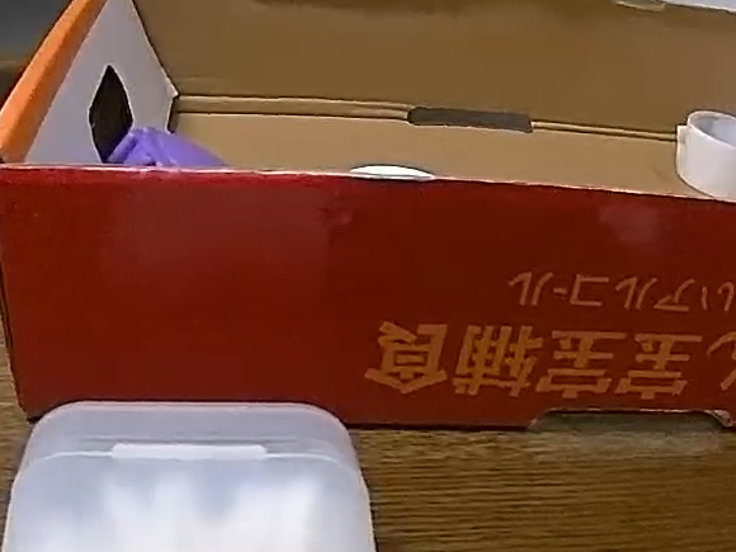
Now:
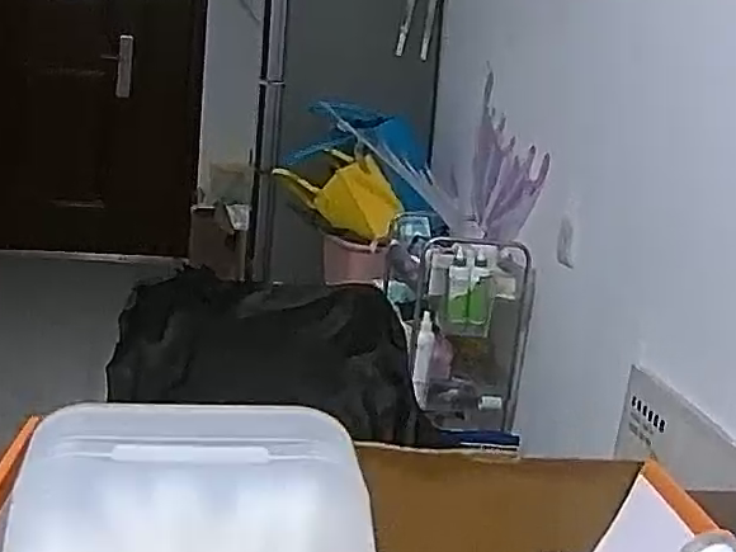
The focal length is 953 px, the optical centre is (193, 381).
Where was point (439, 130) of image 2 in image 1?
out of view
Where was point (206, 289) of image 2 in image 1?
out of view
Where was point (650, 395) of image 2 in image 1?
hidden
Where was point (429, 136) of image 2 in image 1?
out of view
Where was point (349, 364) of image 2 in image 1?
hidden
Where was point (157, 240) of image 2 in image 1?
out of view
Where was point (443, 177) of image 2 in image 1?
out of view
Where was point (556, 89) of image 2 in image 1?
out of view
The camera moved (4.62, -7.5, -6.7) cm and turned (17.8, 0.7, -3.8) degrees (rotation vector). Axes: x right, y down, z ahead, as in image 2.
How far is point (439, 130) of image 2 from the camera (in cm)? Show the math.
Same point in image 1: out of view, so can't triangulate
Depth by eye ≈ 280.9 cm
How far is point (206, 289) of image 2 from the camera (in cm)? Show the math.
Same point in image 1: out of view, so can't triangulate
Depth by eye ≈ 158.7 cm
